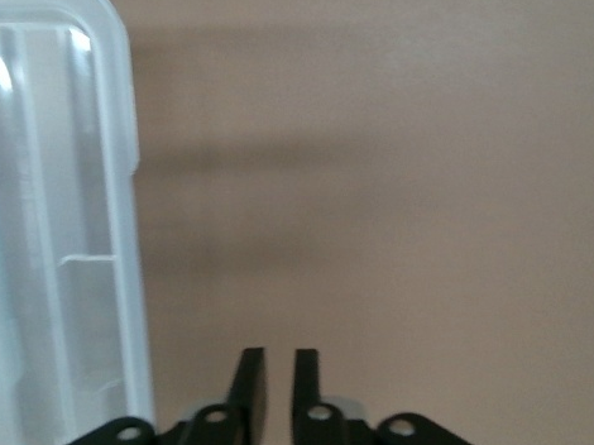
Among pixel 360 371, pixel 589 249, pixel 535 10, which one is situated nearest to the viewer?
pixel 535 10

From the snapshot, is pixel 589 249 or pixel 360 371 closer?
pixel 589 249

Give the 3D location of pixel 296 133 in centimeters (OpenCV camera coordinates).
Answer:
(0.0, -8.0, 43.6)

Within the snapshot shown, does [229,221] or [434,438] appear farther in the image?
[229,221]

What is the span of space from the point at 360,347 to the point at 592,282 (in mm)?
222

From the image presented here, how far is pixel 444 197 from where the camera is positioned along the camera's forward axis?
435mm

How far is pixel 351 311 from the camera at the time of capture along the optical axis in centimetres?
47.2

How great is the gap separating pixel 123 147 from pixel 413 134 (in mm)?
253

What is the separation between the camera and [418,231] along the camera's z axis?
0.45 metres

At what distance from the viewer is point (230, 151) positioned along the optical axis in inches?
17.59

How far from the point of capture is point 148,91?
1.446ft

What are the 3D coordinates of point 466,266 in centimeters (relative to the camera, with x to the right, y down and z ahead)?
(15.7, 4.0, 44.8)

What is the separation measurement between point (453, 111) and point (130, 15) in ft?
0.96

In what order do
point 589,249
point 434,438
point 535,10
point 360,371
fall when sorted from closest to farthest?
point 434,438
point 535,10
point 589,249
point 360,371

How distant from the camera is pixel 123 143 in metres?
0.27

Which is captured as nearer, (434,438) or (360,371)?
(434,438)

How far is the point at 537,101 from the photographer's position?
1.330 feet

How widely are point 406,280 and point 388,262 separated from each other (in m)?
0.02

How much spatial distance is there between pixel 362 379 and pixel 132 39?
1.262ft

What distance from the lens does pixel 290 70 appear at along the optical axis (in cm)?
42.1

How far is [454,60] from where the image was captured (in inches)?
15.90

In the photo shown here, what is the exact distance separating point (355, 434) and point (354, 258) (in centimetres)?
34.3

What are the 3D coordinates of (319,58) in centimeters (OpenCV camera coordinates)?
(1.9, -14.2, 41.6)
